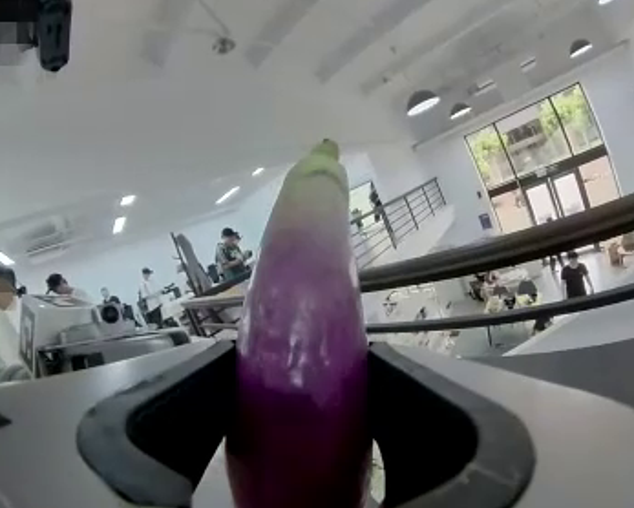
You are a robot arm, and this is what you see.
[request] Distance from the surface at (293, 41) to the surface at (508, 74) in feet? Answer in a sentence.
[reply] The vector from the surface at (508, 74) to the surface at (293, 41) has a length of 16.0 feet.
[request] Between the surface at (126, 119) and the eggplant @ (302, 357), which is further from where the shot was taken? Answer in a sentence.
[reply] Of the eggplant @ (302, 357) and the surface at (126, 119), the one with the larger depth is the surface at (126, 119).
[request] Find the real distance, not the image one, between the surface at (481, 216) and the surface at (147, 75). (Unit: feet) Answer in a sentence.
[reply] In the real scene, the surface at (481, 216) and the surface at (147, 75) are separated by 26.4 feet, point to point.
